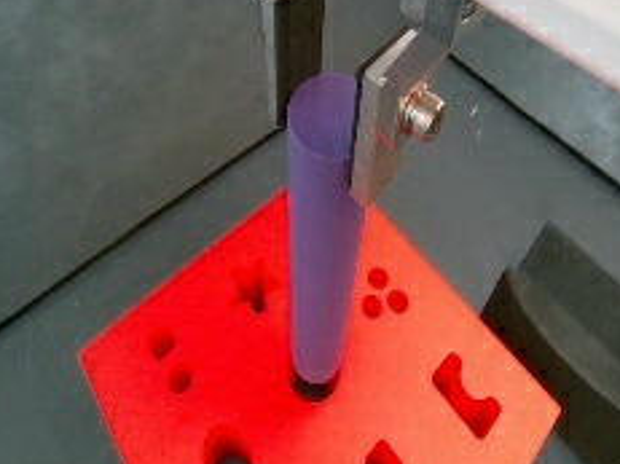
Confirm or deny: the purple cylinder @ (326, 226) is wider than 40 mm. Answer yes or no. No.
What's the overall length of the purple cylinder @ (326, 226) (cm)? 14.0 cm.
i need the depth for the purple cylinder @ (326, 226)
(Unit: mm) 158 mm.
